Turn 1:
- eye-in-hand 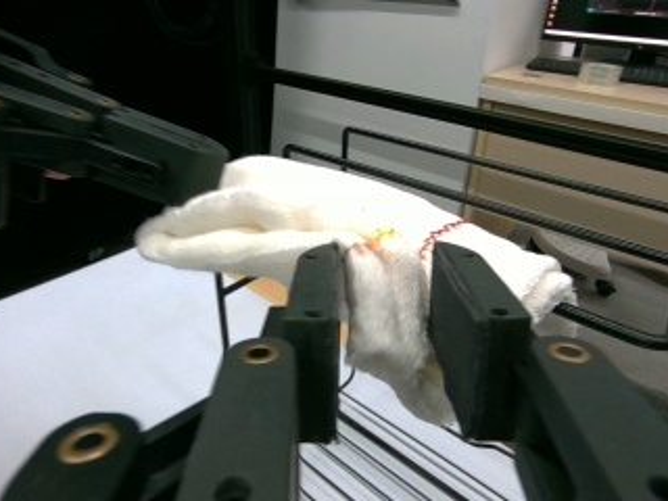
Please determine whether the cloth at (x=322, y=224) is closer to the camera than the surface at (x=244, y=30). yes
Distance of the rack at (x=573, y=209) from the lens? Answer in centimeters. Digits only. 129
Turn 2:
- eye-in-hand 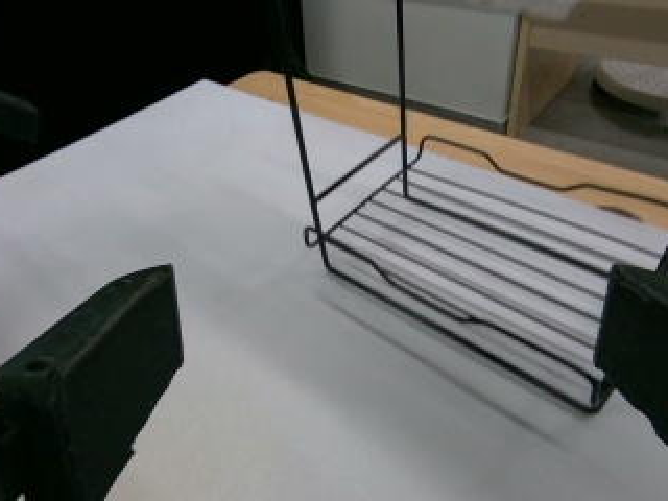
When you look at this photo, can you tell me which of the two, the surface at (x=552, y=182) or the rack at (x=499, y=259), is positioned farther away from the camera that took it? surface at (x=552, y=182)
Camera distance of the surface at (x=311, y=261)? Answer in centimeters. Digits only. 36
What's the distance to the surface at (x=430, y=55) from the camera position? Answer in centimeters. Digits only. 153
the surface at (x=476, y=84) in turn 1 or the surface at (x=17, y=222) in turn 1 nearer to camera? surface at (x=476, y=84) in turn 1
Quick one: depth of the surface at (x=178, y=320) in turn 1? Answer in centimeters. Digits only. 53
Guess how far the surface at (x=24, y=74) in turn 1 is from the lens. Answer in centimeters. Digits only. 16
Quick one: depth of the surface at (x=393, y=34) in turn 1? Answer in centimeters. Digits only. 139
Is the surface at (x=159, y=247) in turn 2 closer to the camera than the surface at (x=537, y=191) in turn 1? yes
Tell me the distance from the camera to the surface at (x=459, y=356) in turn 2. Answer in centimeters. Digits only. 28
